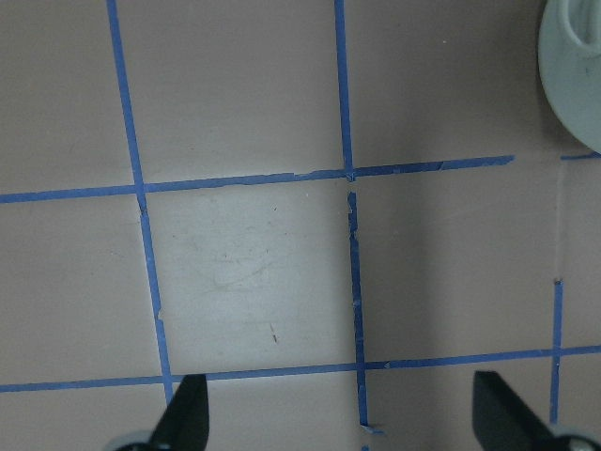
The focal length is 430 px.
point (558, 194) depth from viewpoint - 49.2 cm.
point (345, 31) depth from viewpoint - 45.8 cm.
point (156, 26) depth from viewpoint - 45.8 cm.
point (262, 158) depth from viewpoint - 48.5 cm.
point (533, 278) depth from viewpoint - 51.2 cm.
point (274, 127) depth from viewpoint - 47.8 cm.
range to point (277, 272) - 51.2 cm.
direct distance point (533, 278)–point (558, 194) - 10.2 cm.
